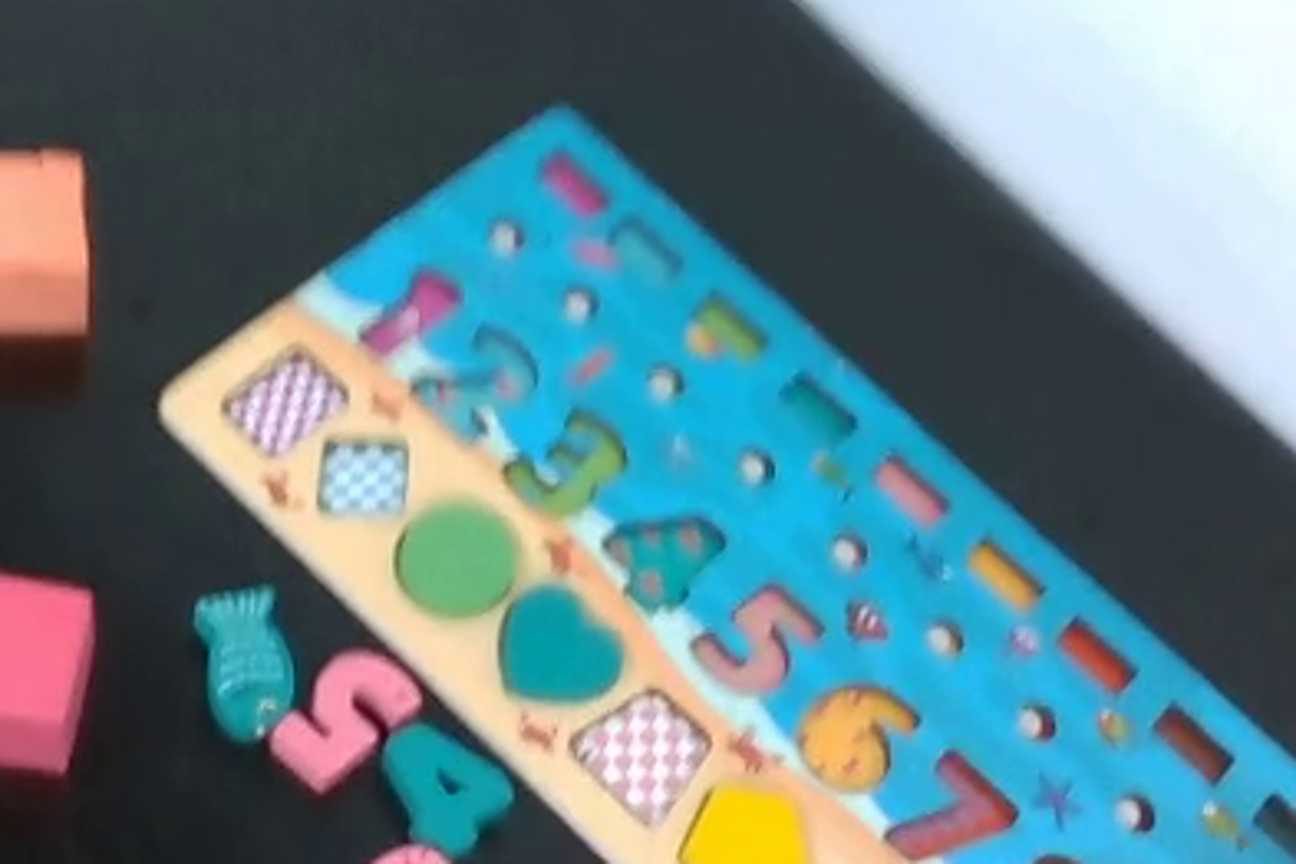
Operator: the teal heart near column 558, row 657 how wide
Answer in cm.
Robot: approximately 3.6 cm
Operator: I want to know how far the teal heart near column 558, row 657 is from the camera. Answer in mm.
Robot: approximately 567 mm
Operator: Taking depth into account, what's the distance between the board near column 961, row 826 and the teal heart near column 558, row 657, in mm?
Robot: approximately 125 mm
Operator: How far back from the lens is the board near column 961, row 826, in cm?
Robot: approximately 57.2 cm
